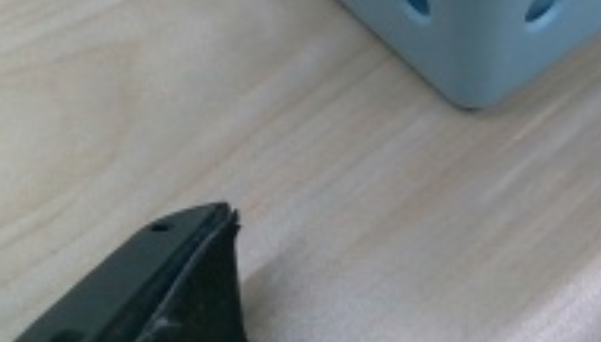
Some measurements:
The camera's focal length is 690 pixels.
Please tell me the depth of the spot at (336, 87) as seen from the camera.
Answer:
approximately 5.0 in
Is the spot at (495, 267) less than 2.6 in away from where the picture was taken? True or false?
Answer:
false
Find the distance between the spot at (83, 270) and the camera.
Answer:
approximately 4.6 in
Tell me the distance between the spot at (241, 264) and the spot at (336, 87).
Answer:
approximately 1.5 in
What is the Euclidean distance between the spot at (83, 270) and the spot at (371, 191)?
Answer:
approximately 1.9 in
